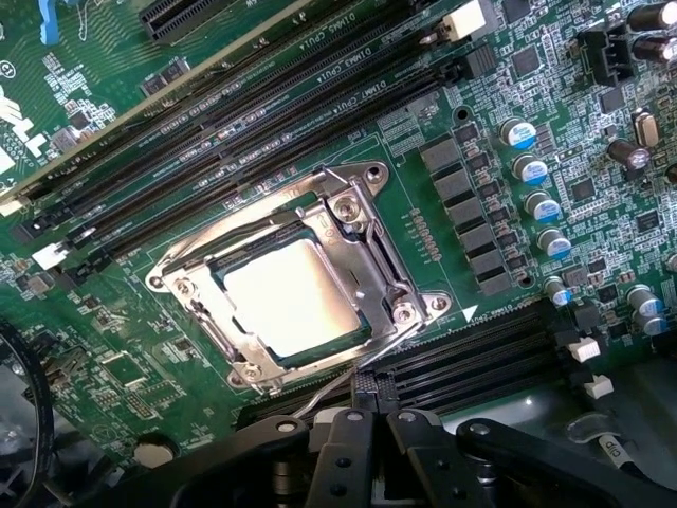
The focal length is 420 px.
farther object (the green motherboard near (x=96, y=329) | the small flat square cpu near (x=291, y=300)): green motherboard
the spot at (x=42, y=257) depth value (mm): 138
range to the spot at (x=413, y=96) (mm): 121
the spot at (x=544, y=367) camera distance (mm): 163
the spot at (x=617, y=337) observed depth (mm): 161
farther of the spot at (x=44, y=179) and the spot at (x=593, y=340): spot at (x=593, y=340)
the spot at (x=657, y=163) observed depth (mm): 129
